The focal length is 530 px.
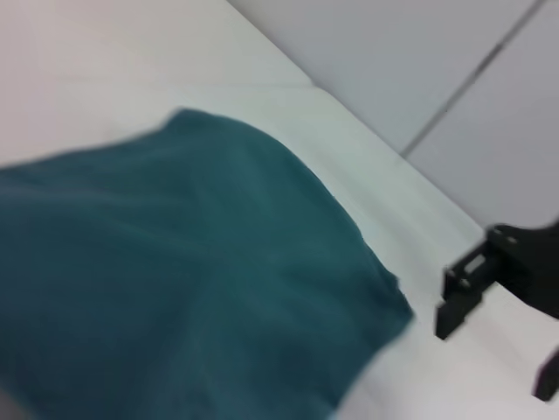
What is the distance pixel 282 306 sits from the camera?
0.933 ft

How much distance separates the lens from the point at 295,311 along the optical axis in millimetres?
291

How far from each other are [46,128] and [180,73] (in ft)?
0.730

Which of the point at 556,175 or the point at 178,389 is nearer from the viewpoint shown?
the point at 178,389

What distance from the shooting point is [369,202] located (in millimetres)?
602

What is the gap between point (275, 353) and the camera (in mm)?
266

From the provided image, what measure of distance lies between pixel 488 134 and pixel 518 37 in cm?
12.9

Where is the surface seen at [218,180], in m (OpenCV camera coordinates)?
(-0.033, -0.020, 0.326)

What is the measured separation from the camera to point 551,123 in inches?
27.55

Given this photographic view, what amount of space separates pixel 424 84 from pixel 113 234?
62.4 cm

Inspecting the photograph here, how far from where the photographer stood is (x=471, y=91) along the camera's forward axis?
73.9cm

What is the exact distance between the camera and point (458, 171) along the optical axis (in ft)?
2.537

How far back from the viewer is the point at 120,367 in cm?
21.6

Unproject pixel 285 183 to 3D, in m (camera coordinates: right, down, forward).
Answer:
(0.008, -0.021, 0.367)

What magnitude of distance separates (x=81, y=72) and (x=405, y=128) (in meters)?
0.497

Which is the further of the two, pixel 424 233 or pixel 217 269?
pixel 424 233

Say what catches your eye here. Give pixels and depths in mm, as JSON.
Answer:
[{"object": "shirt", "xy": [175, 280], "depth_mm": 248}]

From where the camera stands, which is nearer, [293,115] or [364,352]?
[364,352]
